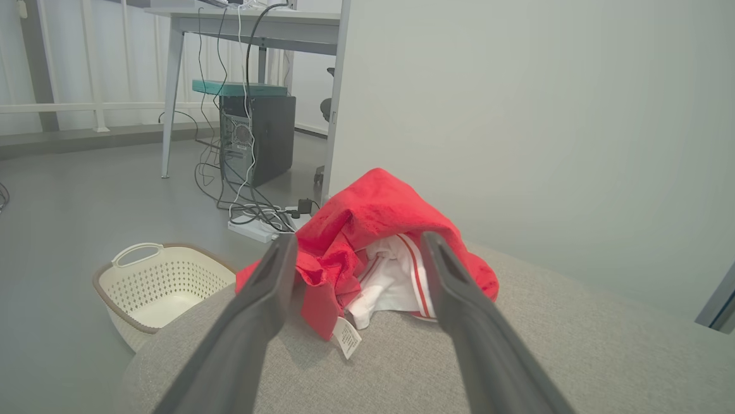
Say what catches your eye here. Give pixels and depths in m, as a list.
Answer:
- desk (244,21): 1.054 m

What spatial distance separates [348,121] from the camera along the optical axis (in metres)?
0.910

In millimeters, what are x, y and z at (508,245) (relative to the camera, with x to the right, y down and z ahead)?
(352, 96, 779)

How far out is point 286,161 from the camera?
6.581 ft

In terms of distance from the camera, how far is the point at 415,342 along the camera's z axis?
295 mm

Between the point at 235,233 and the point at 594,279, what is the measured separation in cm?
116.3

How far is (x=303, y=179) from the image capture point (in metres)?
1.938

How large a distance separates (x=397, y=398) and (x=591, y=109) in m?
0.681

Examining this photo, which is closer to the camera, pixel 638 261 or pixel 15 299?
pixel 638 261

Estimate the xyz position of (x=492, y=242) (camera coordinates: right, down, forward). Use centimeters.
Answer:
(31.8, 9.1, 79.4)

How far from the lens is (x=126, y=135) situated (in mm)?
2056

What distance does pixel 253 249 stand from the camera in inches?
44.00

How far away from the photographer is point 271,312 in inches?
3.07

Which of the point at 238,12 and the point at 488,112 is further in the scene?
the point at 238,12

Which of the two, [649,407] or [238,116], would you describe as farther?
[238,116]

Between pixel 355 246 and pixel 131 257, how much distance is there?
68.6 cm

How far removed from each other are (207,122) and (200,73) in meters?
0.379

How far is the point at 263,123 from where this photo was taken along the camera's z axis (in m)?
1.611
